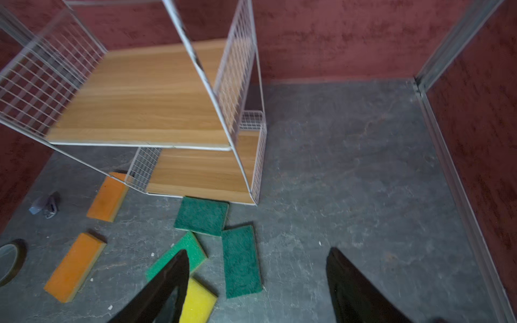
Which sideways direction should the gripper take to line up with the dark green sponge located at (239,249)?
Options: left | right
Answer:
left
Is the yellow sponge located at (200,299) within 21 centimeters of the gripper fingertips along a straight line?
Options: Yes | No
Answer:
No
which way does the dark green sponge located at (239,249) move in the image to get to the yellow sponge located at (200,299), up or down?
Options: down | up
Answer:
down
